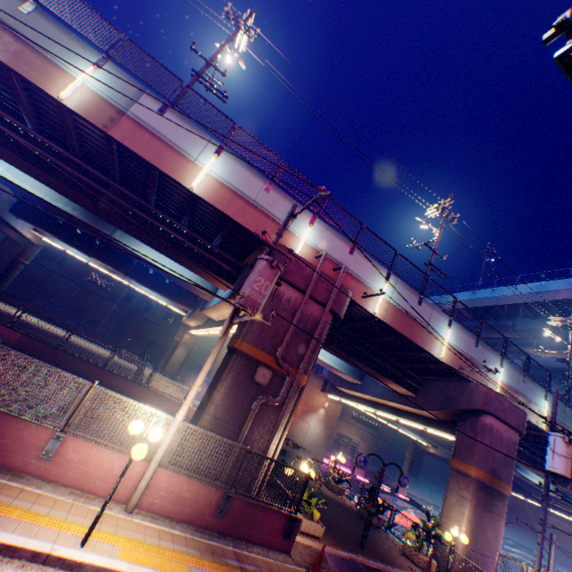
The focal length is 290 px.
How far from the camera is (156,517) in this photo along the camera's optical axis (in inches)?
284

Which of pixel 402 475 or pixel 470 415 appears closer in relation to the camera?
pixel 402 475

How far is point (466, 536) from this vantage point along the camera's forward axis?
13609 mm

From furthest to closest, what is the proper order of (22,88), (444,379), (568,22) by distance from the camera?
(444,379), (22,88), (568,22)

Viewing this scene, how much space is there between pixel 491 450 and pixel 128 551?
56.4 ft

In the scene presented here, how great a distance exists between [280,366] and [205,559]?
552 centimetres

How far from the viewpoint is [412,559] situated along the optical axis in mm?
12883

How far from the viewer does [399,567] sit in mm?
11523

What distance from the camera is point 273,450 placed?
34.3ft

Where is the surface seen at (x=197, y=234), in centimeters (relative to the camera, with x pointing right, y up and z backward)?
(-443, 256, -1424)

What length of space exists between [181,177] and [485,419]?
19230 millimetres

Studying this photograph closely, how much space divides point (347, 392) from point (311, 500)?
16551 millimetres

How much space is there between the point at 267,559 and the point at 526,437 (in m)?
23.3

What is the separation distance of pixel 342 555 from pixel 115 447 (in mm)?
8544

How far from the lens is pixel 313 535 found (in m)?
10.3

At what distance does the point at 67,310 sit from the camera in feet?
140

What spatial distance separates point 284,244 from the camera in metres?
12.7

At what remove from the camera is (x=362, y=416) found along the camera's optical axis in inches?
2458

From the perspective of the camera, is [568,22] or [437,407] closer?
[568,22]

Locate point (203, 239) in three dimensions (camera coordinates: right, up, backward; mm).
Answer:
(-4133, 2301, -14297)

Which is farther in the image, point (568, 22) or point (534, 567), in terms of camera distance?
point (534, 567)

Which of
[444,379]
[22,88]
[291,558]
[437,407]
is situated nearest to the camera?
[291,558]

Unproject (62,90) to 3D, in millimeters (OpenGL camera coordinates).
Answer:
(-7773, 6780, -9930)
